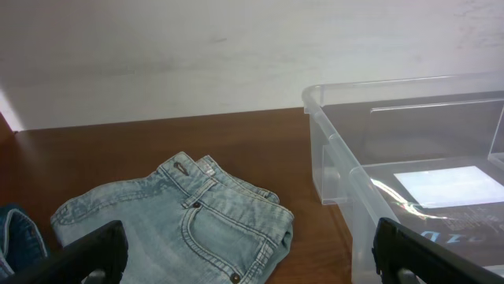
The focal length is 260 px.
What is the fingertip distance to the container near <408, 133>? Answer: 14.5 in
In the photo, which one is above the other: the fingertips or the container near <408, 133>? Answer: the container near <408, 133>
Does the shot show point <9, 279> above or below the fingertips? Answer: below
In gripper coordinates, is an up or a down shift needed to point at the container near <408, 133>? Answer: down
